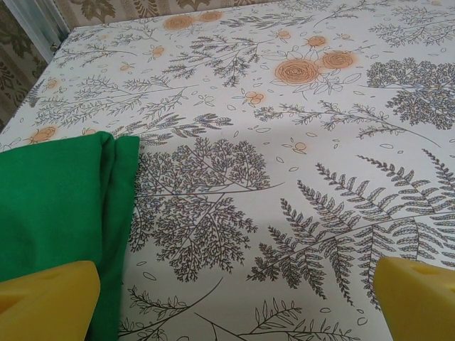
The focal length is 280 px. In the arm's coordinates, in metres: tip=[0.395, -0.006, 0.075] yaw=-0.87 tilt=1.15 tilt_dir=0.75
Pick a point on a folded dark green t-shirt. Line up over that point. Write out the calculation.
Folded dark green t-shirt: pixel (53, 206)
Going straight down, the gripper lands at: (247, 313)
Gap right in the image ≈ -0.105 m
Gap up in the image ≈ 0.051 m
Image right, in the arm's axes = (cos(yaw), sin(yaw)) = (cos(-0.87), sin(-0.87)) = (0.645, -0.764)
Image up, in the arm's axes = (-sin(yaw), cos(yaw)) = (0.764, 0.645)
Move = gap right * image right + gap up * image up = -0.105 * (0.645, -0.764) + 0.051 * (0.764, 0.645) = (-0.029, 0.113) m
Target = tip + move = (0.395, -0.006) + (-0.029, 0.113) = (0.366, 0.107) m
Distance to move = sqrt((-0.029)^2 + 0.113^2) = 0.117 m
Lined up before the move (within 0.02 m)? 0.117 >= 0.02, so no
